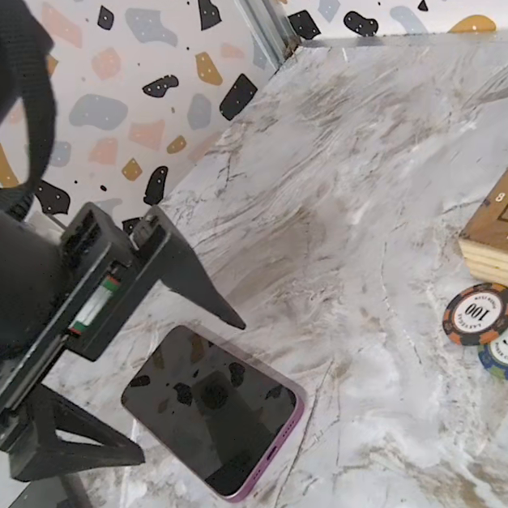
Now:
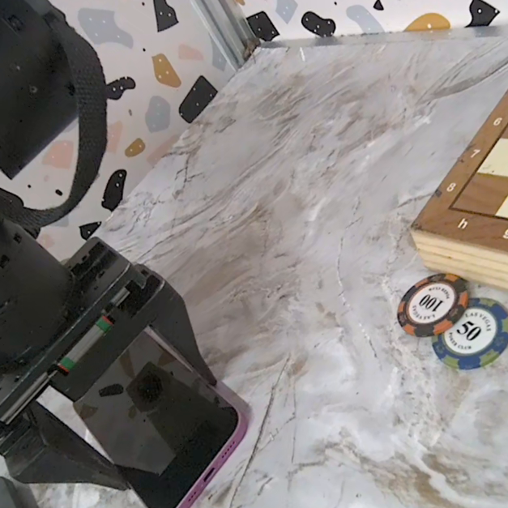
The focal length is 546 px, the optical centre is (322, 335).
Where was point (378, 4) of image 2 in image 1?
[423, 5]
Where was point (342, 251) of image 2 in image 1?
[386, 256]
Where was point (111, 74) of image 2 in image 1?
[154, 73]
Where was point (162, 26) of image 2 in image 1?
[206, 25]
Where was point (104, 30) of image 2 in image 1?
[150, 29]
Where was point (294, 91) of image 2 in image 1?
[336, 92]
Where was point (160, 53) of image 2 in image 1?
[203, 51]
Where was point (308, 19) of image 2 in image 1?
[350, 18]
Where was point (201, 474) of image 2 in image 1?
[249, 473]
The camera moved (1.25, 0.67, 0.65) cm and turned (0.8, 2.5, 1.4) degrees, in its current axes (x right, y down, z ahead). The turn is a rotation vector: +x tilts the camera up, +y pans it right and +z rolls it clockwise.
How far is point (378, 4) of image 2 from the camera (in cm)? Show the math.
In image 1: (423, 5)
Lens distortion: small, but non-square pixels can throw off triangulation
Depth by eye ≈ 51.9 cm
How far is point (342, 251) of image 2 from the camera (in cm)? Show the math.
In image 1: (386, 256)
Lens distortion: small, but non-square pixels can throw off triangulation
Depth by eye ≈ 35.9 cm
